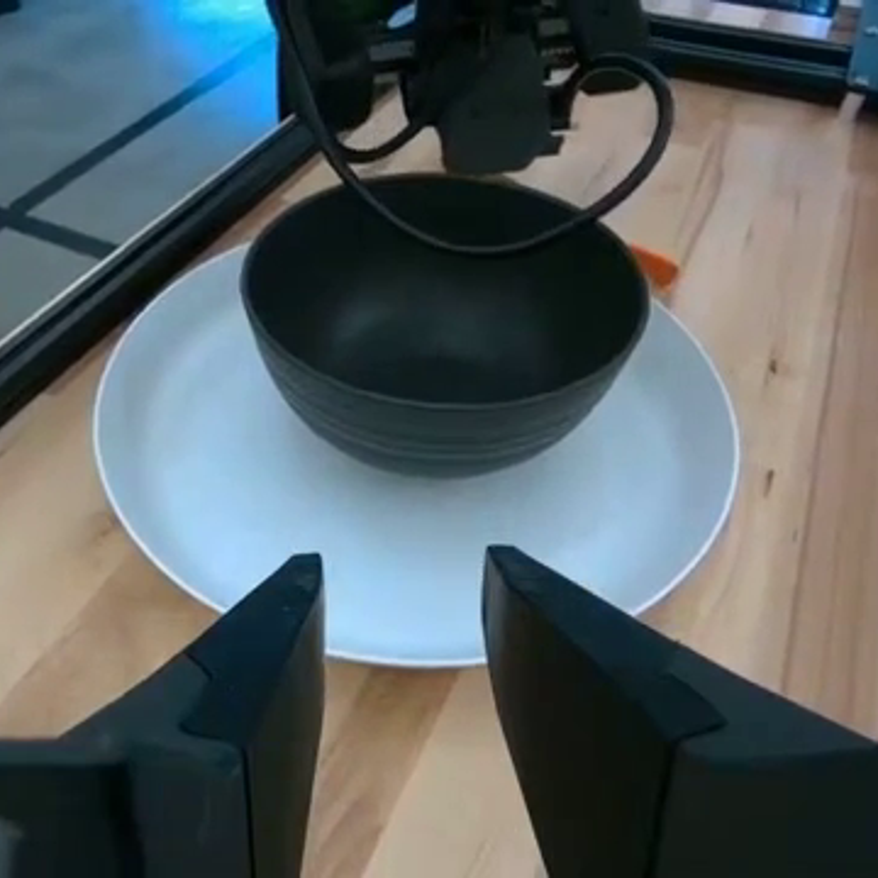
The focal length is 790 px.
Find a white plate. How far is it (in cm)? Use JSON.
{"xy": [235, 491], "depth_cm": 31.2}
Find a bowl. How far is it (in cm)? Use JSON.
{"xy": [442, 354], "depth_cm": 34.2}
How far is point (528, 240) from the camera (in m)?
0.318
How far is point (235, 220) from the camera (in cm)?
45.2
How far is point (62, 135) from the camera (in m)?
2.252
